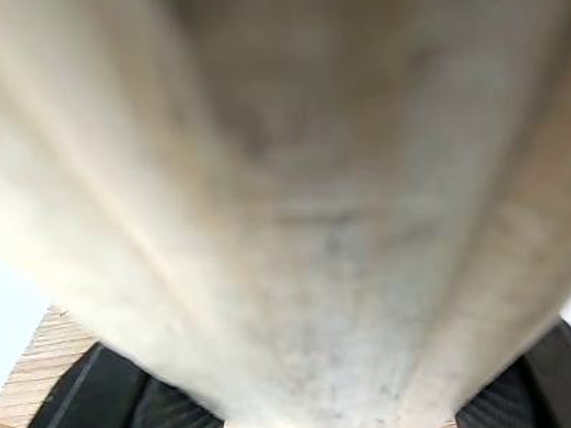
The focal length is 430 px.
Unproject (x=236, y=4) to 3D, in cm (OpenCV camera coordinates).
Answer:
(-0.4, -1.7, 3.7)

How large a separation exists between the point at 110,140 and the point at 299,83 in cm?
2.0

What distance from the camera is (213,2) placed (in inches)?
1.46

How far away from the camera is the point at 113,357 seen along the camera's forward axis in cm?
6.6

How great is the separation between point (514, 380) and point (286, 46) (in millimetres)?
54

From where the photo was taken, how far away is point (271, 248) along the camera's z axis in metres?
0.049

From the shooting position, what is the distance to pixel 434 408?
0.070 meters

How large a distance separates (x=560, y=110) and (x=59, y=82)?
0.046 metres

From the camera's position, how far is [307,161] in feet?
0.139

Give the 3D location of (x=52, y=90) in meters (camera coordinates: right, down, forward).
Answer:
(-0.021, -0.011, 0.042)

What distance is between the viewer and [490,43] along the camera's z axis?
0.117ft

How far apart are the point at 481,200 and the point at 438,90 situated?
13mm

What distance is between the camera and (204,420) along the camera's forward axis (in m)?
0.075

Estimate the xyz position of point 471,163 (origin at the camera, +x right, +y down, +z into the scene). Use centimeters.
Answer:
(1.8, -0.5, 4.1)

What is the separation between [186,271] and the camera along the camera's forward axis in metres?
0.053

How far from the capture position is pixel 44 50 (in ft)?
0.134

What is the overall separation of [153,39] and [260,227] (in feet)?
0.068
